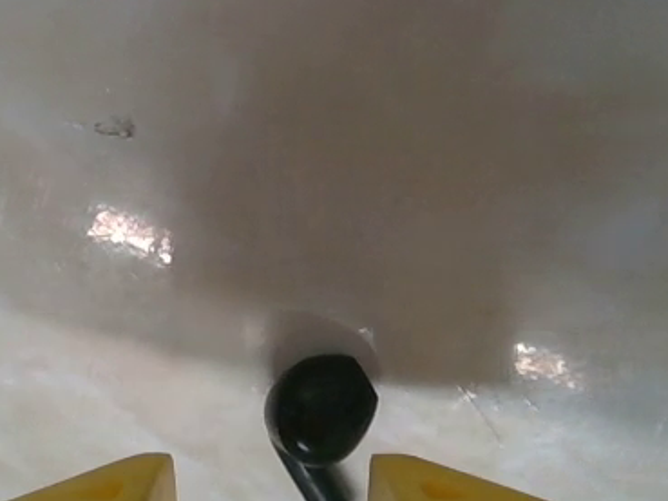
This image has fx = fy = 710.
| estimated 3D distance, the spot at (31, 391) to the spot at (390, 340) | 0.06 m |
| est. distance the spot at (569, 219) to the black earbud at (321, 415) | 0.04 m |
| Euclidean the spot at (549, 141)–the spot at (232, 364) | 0.06 m |
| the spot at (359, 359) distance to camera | 0.11 m |
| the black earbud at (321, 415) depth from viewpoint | 0.10 m |
